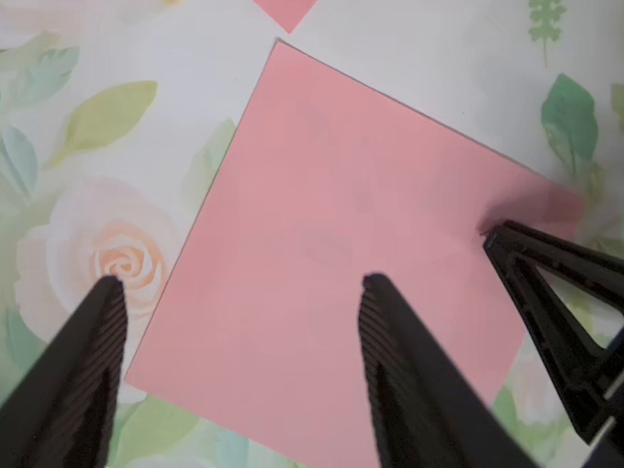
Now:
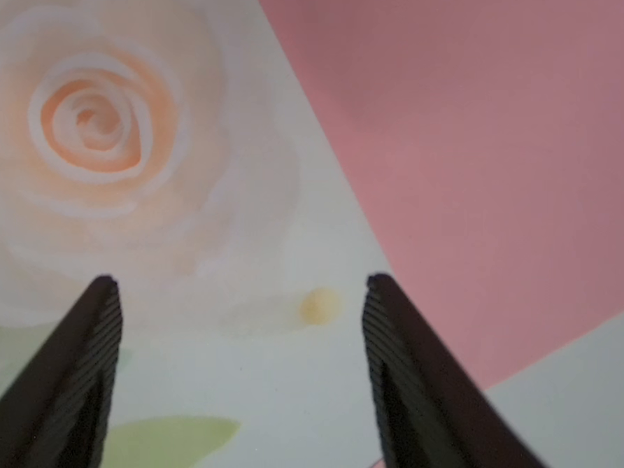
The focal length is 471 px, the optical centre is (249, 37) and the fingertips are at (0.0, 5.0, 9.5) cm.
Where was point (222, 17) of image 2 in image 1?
out of view
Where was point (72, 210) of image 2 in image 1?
out of view
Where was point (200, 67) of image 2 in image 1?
out of view
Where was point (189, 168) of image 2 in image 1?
out of view
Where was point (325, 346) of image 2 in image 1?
[185, 16]
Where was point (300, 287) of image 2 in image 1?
out of view
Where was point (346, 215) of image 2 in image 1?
out of view
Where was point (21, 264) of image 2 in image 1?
[7, 8]
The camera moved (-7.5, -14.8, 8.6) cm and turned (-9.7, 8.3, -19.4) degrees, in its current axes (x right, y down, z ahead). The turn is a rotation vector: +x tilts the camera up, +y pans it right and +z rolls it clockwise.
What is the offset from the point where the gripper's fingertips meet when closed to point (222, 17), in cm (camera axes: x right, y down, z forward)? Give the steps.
In image 1: out of view, so can't triangulate
Depth by eye ≈ 11.2 cm
Right of the camera = (x - centre x) · depth / focal length = (222 - 249) · 11.2 / 471 = -0.6 cm
Down from the camera = (y - centre y) · depth / focal length = (17 - 37) · 11.2 / 471 = -0.5 cm
From the fingertips = (right, down, depth) - fingertips = (-0.6, -0.5, 11.2) - (0.0, 5.0, 9.5) = (-0.6, -5.5, 1.7) cm
Would closing now pinch that exact spot? no
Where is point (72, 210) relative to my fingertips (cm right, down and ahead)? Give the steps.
In image 1: out of view, so can't triangulate
Depth by eye ≈ 11.7 cm
Right of the camera ≈ -4.4 cm
Down from the camera ≈ 4.0 cm
From the fingertips = (right, down, depth) - fingertips = (-4.4, 4.0, 11.7) - (0.0, 5.0, 9.5) = (-4.4, -1.0, 2.2) cm
Would closing now pinch that exact spot? no
